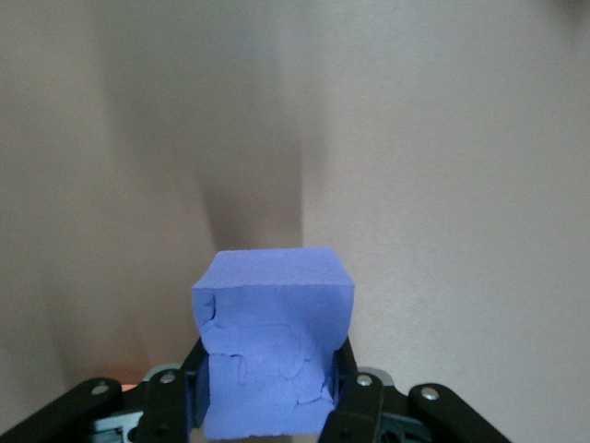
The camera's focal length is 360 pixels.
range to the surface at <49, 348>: 28.6 cm
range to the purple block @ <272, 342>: 13.3 cm
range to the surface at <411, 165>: 24.2 cm
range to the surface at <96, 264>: 26.9 cm
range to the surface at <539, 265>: 25.2 cm
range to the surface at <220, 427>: 13.7 cm
